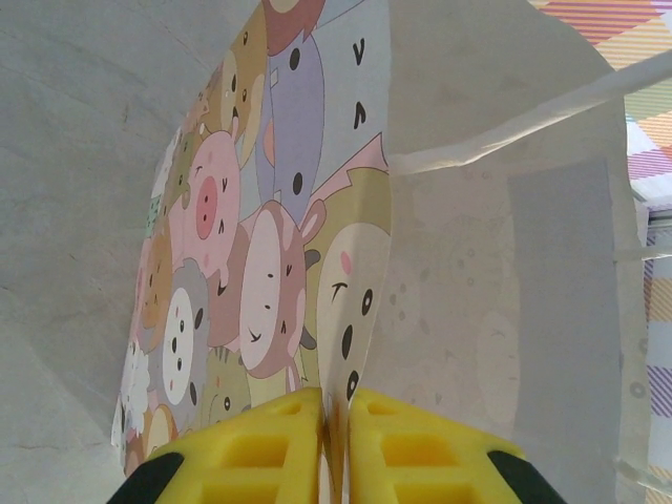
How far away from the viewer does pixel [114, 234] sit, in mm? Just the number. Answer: 294
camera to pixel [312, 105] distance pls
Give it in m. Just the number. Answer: 0.111
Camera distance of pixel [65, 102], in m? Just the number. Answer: 0.281
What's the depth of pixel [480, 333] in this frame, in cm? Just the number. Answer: 21.6
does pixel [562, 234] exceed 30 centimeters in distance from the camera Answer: nope
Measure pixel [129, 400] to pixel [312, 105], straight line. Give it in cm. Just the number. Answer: 22.4
